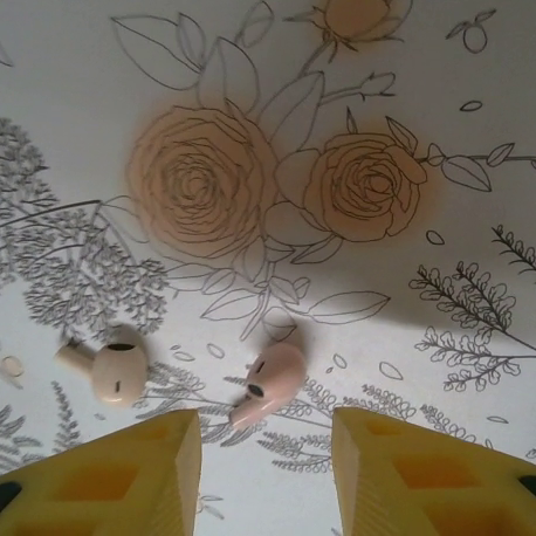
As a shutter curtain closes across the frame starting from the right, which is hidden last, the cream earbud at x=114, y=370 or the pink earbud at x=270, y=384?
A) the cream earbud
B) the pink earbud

A

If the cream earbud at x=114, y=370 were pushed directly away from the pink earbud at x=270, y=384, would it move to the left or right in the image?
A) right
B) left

B

